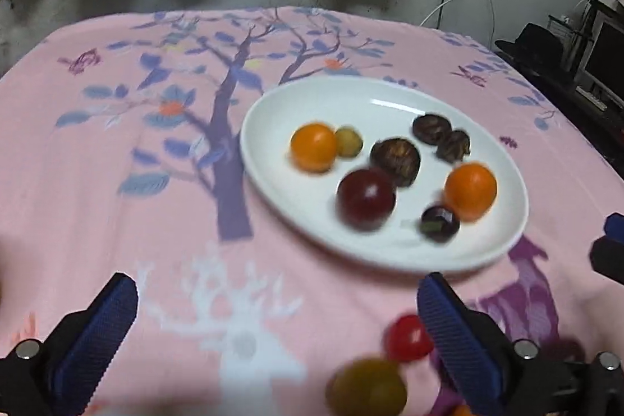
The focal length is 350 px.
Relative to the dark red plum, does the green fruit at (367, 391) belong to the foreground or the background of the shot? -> the foreground
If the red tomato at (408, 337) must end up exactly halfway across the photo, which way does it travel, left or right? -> left
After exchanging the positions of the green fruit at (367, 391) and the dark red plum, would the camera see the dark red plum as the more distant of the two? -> no
